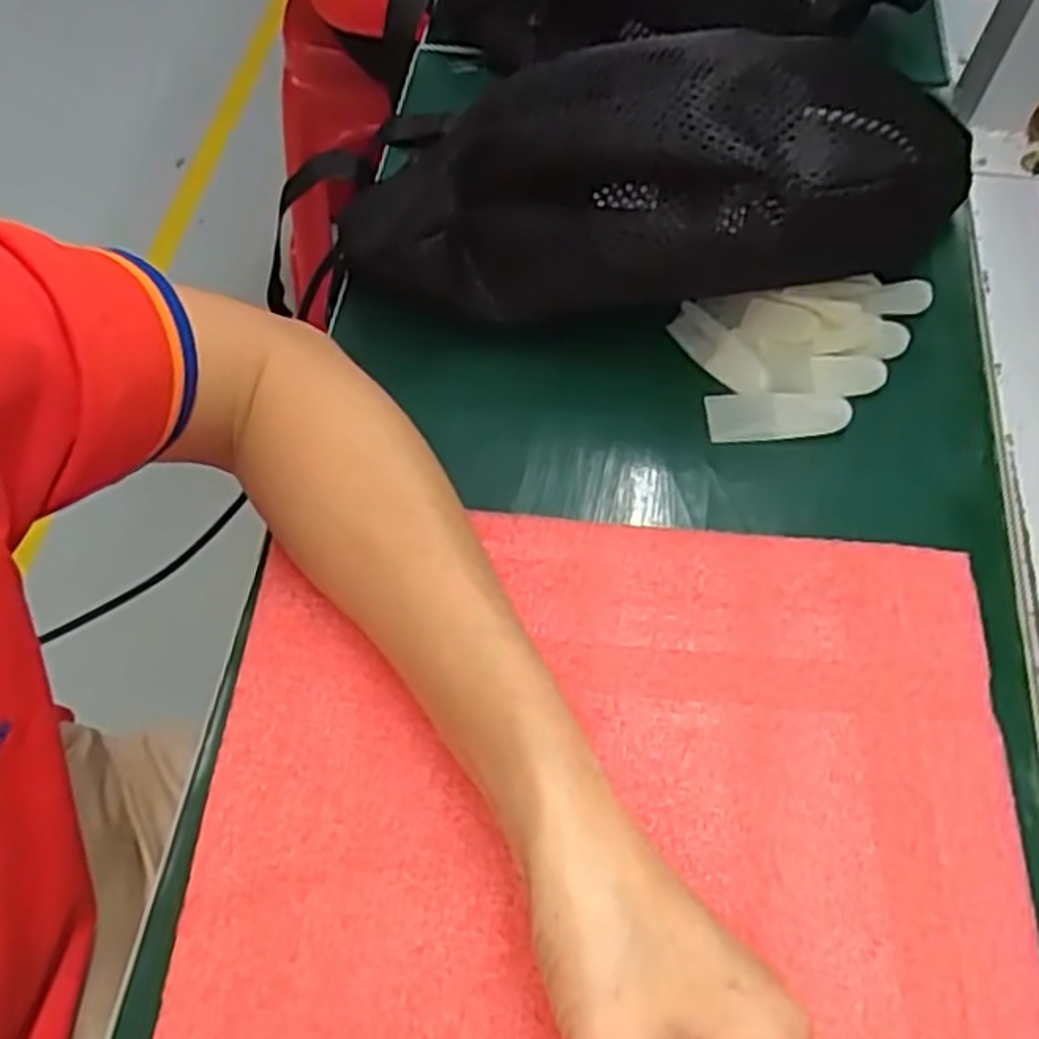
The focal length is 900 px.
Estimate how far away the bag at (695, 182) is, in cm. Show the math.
Endpoints: (340, 223), (968, 132)
True size: about 26.8 cm
Size in the image = sqrt((968 - 340)^2 + (223 - 132)^2) = 635 px
Depth = focal length * true size / size in the image = 900 * 26.8 / 635 = 38.0 cm
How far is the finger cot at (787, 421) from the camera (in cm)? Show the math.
Endpoints: (706, 420), (852, 414)
True size: about 6.3 cm
Size in the image = sqrt((852 - 706)^2 + (420 - 414)^2) = 146 px
Depth = focal length * true size / size in the image = 900 * 6.3 / 146 = 38.8 cm
